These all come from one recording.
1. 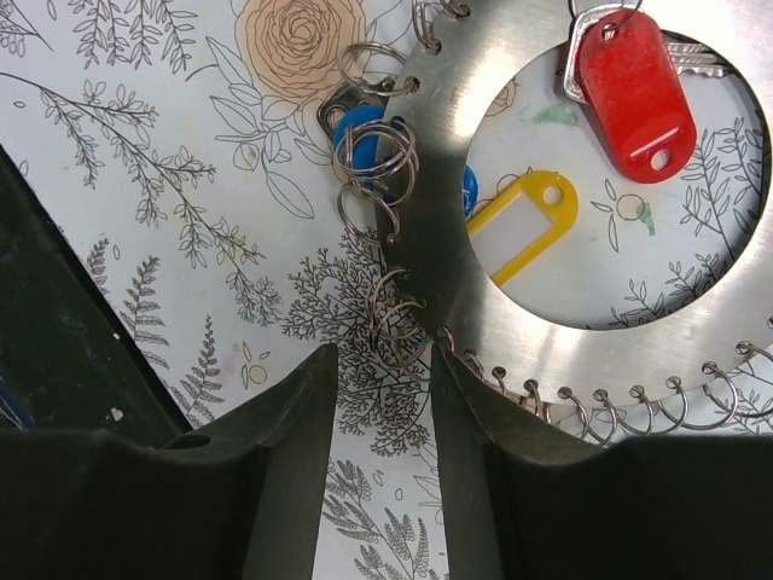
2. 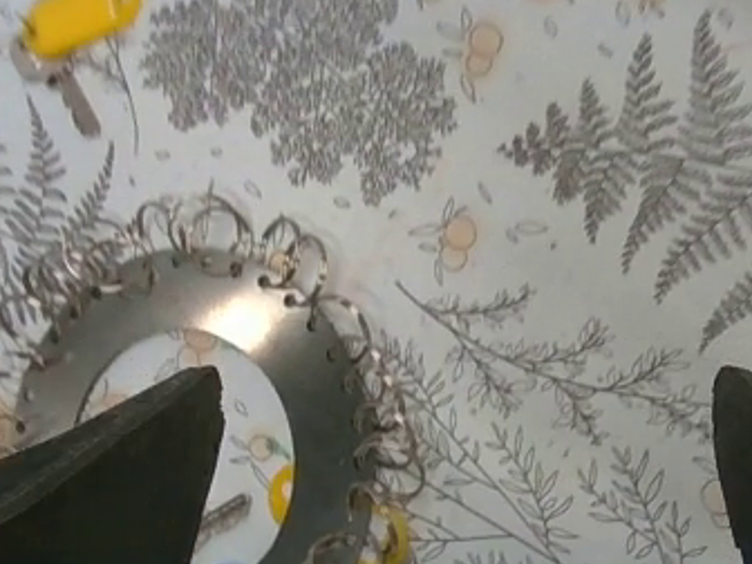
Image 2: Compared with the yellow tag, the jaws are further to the right in the image.
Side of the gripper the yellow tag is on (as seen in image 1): right
